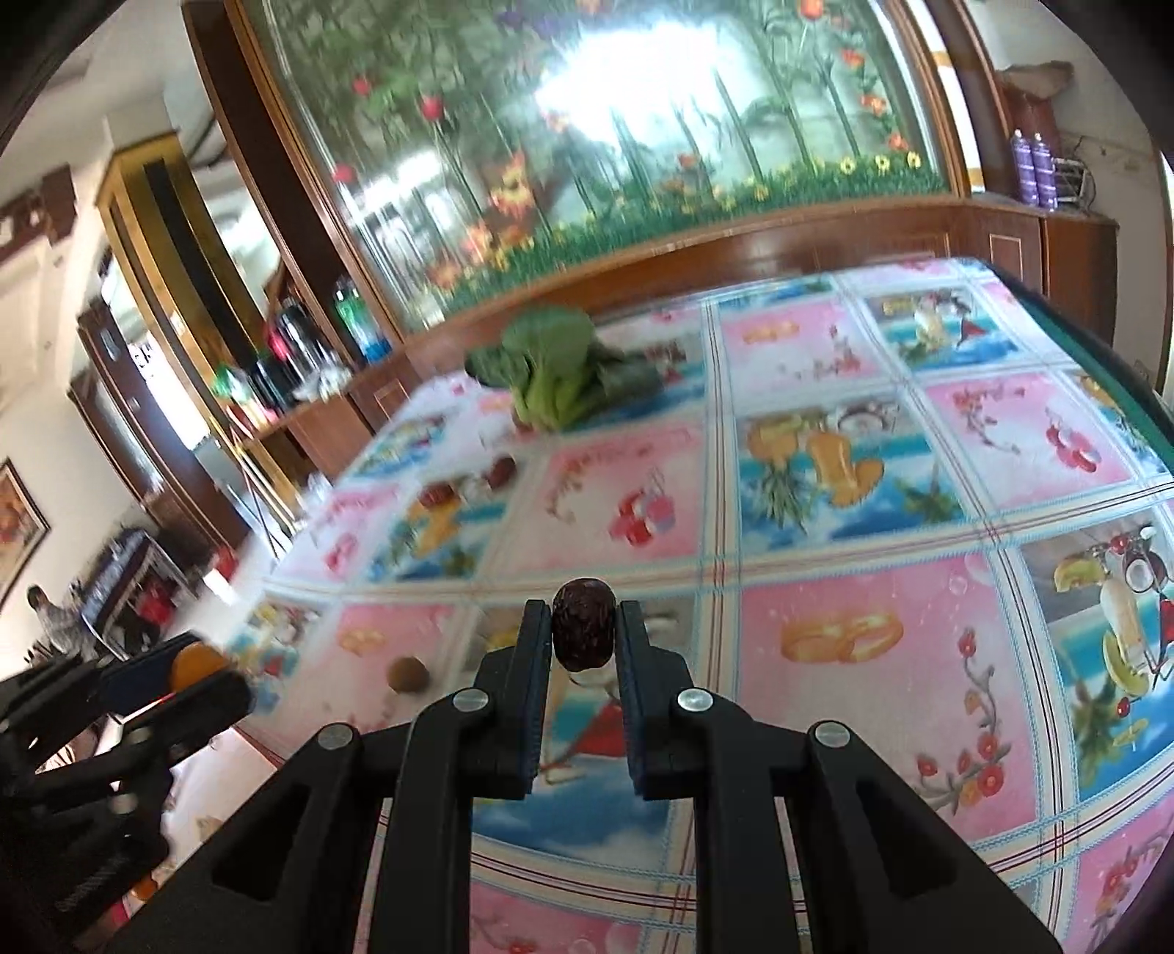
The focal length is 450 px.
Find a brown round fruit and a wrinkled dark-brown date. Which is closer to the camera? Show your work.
Brown round fruit: pixel (405, 674), depth ~ 21.4 cm
Wrinkled dark-brown date: pixel (585, 604), depth ~ 11.9 cm
Depths: 11.9 < 21.4
Answer: wrinkled dark-brown date
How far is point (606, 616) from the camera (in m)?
0.118
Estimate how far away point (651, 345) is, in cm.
42.3
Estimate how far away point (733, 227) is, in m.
0.907
